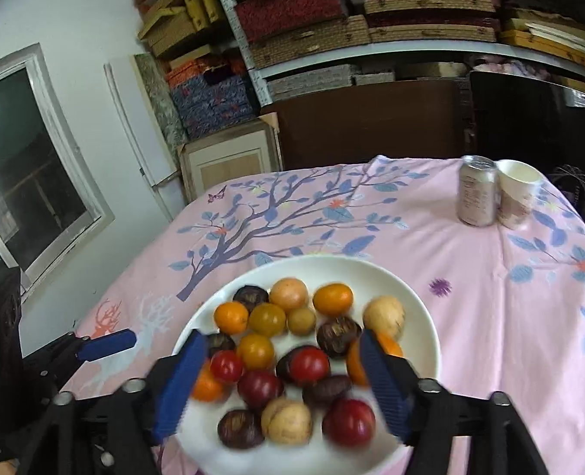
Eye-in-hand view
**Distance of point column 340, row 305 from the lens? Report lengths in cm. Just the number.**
24.7

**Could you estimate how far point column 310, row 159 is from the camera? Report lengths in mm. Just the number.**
1210

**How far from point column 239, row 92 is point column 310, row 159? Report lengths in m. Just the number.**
0.539

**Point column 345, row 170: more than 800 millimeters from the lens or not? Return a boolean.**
false

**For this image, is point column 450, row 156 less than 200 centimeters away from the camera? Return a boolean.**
true

